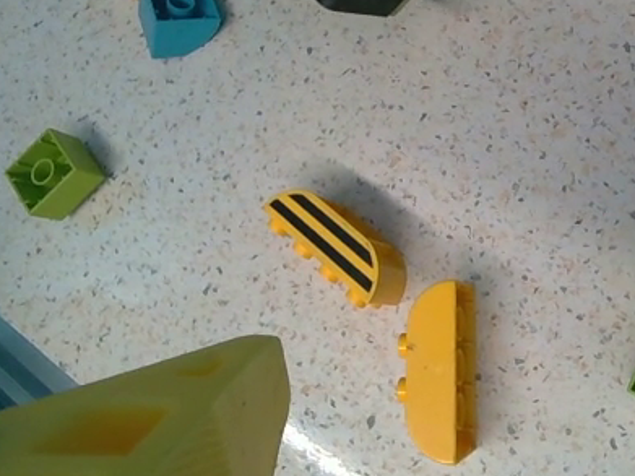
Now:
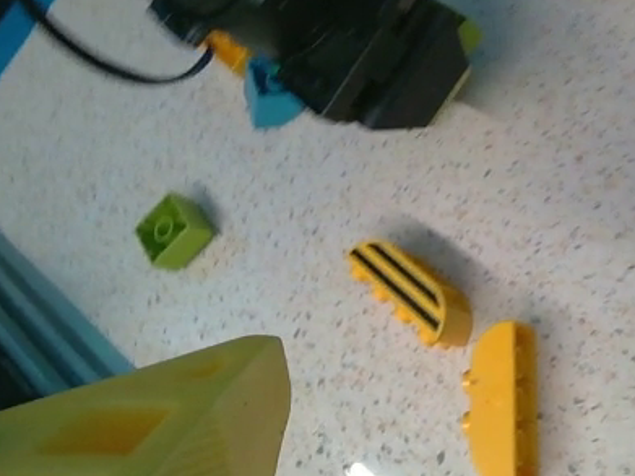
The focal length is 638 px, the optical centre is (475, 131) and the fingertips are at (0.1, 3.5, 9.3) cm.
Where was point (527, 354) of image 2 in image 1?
[466, 314]
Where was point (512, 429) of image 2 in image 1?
[453, 396]
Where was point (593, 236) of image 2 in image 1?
[538, 188]
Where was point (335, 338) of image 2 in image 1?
[251, 295]
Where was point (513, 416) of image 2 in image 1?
[454, 382]
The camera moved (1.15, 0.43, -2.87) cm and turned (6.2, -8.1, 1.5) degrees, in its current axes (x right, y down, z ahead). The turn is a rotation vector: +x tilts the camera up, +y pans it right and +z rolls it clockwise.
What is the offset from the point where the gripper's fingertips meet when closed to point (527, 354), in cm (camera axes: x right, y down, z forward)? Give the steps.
Match in image 1: (466, 314)
Lens distortion: small
Without the rotation = (466, 314) rotated by (-6.2, 8.1, -1.5) degrees = (564, 392)
Shift in y = 392 - 354 = 38 px
Pixels from centre = 392 - 131 = 261 px
Depth = (focal length * move down - pixels from centre * move ahead) / shift = (638 * 0.43 - 261 * (-2.87)) / 38 = (274.34 - (-749.07)) / 38 = 1023.41 / 38 = 26.9 cm
Right of the camera = (x - centre x) * depth / focal length = (527 - 475) * 26.9 / 638 = 2.2 cm
Down from the camera = (y - centre y) * depth / focal length = (354 - 131) * 26.9 / 638 = 9.4 cm
From the fingertips = (right, down, depth) - fingertips = (2.2, 9.4, 26.9) - (0.1, 3.5, 9.3) = (2.1, 5.9, 17.6) cm
Between the fingers? no
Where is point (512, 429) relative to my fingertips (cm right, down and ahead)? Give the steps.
Match in image 1: (453, 396)
Lens distortion: small
Without the rotation = (453, 396) rotated by (-6.2, 8.1, -1.5) degrees = (553, 482)
Shift in y = 482 - 429 = 53 px
Pixels from centre = 482 - 131 = 351 px
Depth = (focal length * move down - pixels from centre * move ahead) / shift = (638 * 0.43 - 351 * (-2.87)) / 53 = (274.34 - (-1007.37)) / 53 = 1281.71 / 53 = 24.2 cm
Right of the camera = (x - centre x) * depth / focal length = (512 - 475) * 24.2 / 638 = 1.4 cm
Down from the camera = (y - centre y) * depth / focal length = (429 - 131) * 24.2 / 638 = 11.3 cm
From the fingertips = (right, down, depth) - fingertips = (1.4, 11.3, 24.2) - (0.1, 3.5, 9.3) = (1.3, 7.8, 14.9) cm
Between the fingers? no
